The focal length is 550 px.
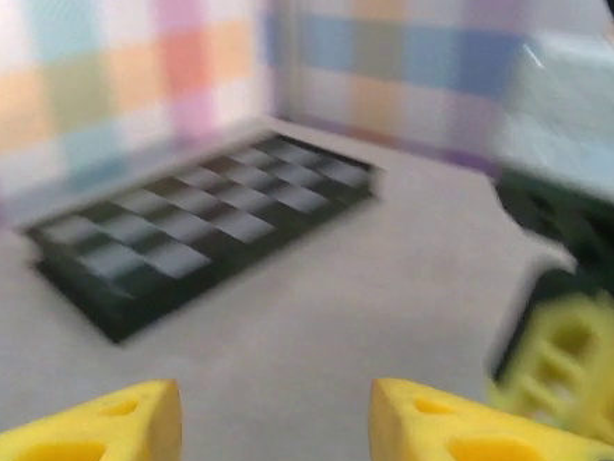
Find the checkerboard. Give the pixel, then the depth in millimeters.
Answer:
(202, 231), 526 millimeters

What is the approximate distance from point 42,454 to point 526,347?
0.13 meters

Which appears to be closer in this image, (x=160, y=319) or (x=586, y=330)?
(x=586, y=330)

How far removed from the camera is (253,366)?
0.43 metres

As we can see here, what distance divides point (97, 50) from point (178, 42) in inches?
5.18

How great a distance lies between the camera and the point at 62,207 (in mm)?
679

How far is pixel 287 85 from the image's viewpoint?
37.10 inches

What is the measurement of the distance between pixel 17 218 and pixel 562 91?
0.67m

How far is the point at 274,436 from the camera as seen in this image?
37.3 cm

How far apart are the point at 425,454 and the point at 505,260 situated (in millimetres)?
517

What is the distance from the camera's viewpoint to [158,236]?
515 millimetres

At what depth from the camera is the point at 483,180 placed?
70.5cm

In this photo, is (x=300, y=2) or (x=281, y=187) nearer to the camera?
(x=281, y=187)

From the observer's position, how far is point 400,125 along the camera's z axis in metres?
0.87

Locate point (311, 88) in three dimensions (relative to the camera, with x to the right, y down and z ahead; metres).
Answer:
(0.007, -0.248, 0.949)

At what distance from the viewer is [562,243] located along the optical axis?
179 millimetres

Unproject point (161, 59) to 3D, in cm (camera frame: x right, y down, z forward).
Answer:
(-20.3, -23.9, 74.3)

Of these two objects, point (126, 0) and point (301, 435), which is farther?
point (126, 0)
